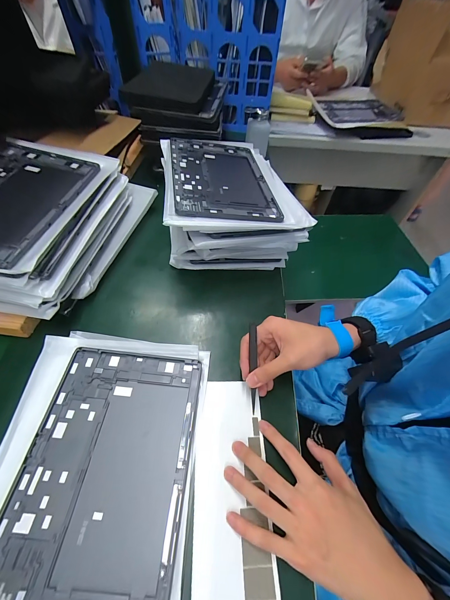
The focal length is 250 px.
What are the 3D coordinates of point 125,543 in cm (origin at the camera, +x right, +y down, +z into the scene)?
(-9.3, 22.7, 23.7)

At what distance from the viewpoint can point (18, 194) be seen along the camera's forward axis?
37.7 centimetres

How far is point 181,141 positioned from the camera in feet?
1.681

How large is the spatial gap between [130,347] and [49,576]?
8.42 inches

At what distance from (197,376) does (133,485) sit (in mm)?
128

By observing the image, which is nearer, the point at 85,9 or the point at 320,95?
the point at 85,9

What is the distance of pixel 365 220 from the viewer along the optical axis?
0.952 m

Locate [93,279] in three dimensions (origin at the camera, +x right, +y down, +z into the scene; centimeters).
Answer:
(-20.4, -3.3, 39.5)

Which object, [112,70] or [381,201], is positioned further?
[381,201]

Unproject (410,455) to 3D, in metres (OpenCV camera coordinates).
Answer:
(0.195, 0.164, 0.267)

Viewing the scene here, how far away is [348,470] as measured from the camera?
1.244ft

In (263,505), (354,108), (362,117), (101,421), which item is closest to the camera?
(263,505)

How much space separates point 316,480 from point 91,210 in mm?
465

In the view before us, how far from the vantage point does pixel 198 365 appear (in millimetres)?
338

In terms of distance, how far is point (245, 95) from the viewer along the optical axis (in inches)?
27.97

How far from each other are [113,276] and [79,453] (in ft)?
0.848

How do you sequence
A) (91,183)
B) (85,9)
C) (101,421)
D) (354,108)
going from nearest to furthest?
(101,421)
(91,183)
(85,9)
(354,108)

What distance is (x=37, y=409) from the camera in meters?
0.296

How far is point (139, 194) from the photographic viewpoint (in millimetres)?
511

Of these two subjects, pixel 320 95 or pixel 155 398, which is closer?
pixel 155 398

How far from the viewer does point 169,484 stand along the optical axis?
0.263 m

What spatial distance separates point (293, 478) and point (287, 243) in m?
0.316

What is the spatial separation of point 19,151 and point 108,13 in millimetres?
463
